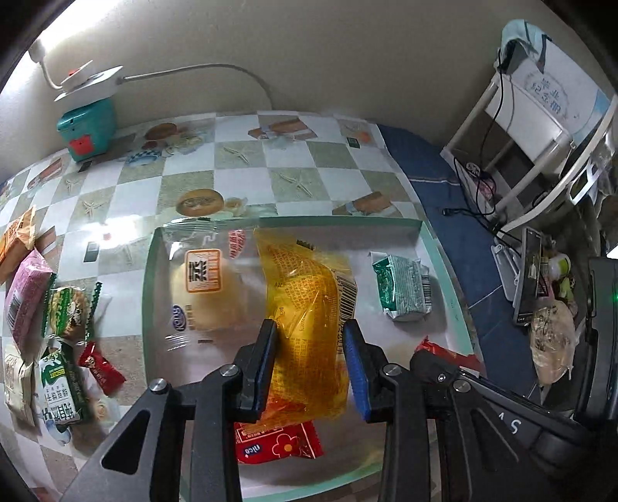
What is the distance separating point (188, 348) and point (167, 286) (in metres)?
0.057

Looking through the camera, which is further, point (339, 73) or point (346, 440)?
point (339, 73)

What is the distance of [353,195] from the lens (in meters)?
0.288

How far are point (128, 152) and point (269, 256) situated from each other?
30.5cm

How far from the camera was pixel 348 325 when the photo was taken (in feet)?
0.353

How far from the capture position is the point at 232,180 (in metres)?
0.253

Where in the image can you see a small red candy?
[101,368]

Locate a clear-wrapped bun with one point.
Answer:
(201,297)

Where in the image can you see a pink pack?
[25, 293]

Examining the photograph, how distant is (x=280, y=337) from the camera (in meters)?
0.110

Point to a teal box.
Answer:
(87, 128)

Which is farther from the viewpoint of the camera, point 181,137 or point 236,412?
point 181,137

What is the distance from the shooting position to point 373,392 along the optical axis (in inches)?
2.69

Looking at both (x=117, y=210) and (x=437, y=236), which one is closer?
(x=117, y=210)

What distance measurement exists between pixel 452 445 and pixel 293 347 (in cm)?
7.9

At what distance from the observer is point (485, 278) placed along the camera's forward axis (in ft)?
0.978

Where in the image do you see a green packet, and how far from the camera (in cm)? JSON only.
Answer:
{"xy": [401, 290], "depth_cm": 20.8}

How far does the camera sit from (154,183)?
8.88 inches

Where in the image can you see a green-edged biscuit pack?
(67,309)

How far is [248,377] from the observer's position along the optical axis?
73 mm

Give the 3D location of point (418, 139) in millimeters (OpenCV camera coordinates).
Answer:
(250, -286, 442)

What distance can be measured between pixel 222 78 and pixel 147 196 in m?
0.218

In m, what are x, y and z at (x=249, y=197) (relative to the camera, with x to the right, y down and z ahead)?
(-0.064, -0.075, 0.248)
